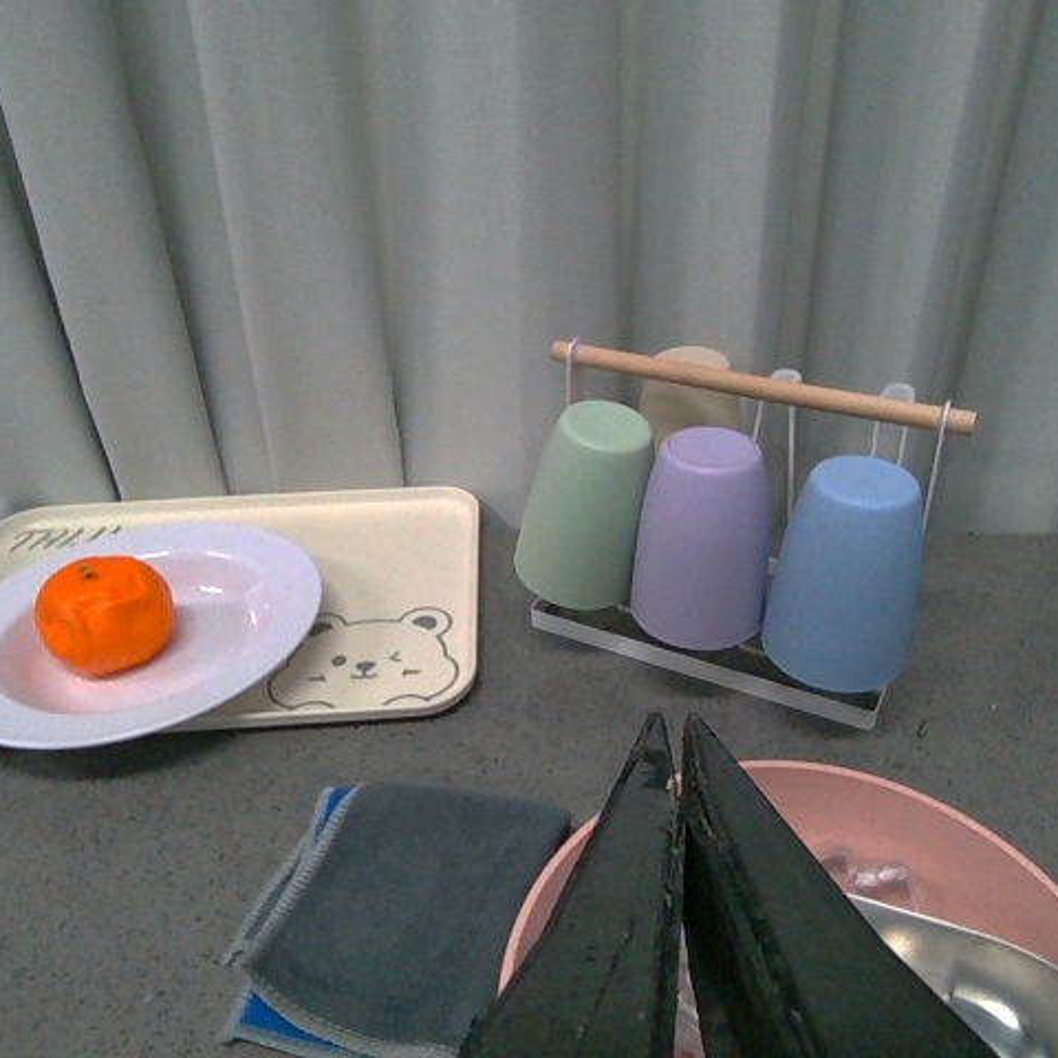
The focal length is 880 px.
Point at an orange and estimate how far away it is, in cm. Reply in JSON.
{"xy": [104, 611], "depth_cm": 51.4}
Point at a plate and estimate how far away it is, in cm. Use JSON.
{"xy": [247, 589], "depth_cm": 61.2}
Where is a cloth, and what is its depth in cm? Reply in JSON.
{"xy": [369, 946], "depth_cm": 37.8}
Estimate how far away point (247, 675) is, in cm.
50.7
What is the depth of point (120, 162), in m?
0.56
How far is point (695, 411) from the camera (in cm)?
55.6
